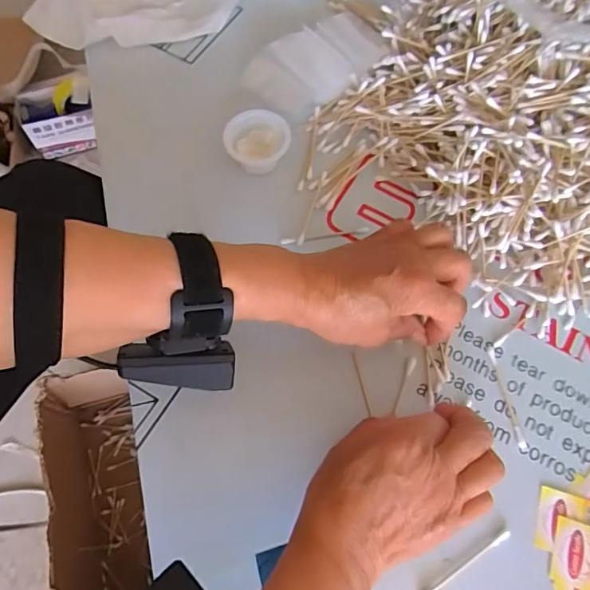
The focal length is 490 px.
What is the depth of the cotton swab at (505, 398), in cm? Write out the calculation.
Edges: (488, 345), (524, 452)
True size ≈ 8.2 cm
Size in the image = √((524 - 488)² + (452 - 345)²) = 113 px
Distance from the camera = focal length × true size / size in the image = 490 × 8.2 / 113 = 35.6 cm
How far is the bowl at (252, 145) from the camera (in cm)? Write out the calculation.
Edges: (223, 140), (291, 140)
True size ≈ 5.8 cm
Size in the image = 291 - 223 = 68 px
Distance from the camera = focal length × true size / size in the image = 490 × 5.8 / 68 = 41.8 cm
